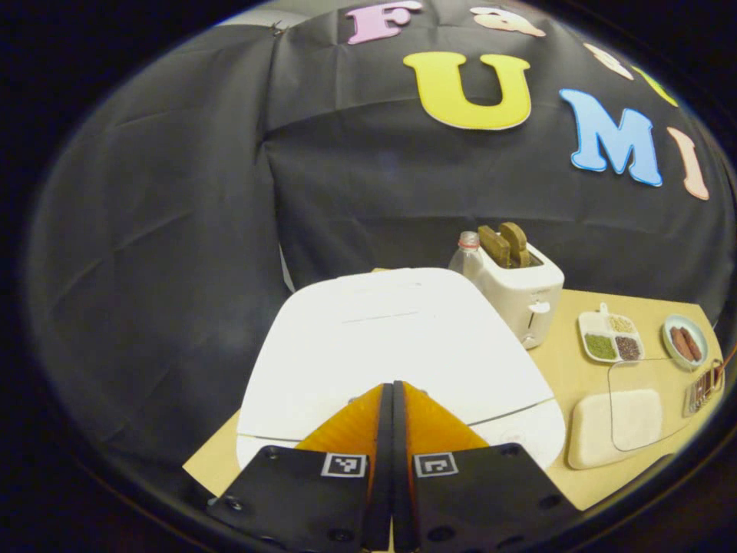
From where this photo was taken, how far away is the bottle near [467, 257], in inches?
16.1 in
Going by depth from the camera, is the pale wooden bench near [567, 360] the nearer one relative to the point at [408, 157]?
Yes
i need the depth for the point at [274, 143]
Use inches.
28.7 in
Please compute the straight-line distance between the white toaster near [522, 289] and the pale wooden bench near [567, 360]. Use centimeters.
22.6 cm
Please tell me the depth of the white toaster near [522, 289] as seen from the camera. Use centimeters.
34.2 cm
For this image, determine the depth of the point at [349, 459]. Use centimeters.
6.4 cm
